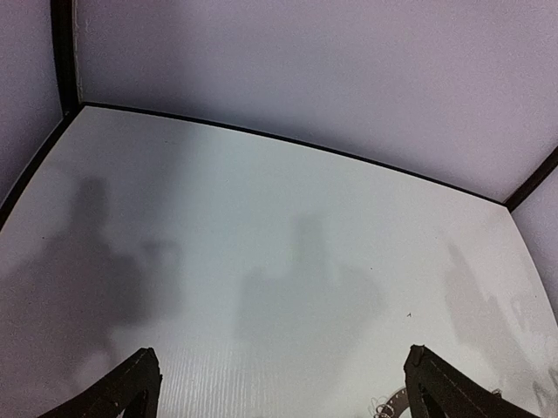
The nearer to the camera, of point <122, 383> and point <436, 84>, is point <122, 383>.
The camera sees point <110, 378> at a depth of 6.8cm.
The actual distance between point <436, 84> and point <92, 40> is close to 66.0cm.
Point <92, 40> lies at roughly 43.0cm from the camera.
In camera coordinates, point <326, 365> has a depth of 31.4cm.
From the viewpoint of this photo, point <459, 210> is 59.8cm away.
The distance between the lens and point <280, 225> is 43.1cm.
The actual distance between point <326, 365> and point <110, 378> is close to 30.0cm.
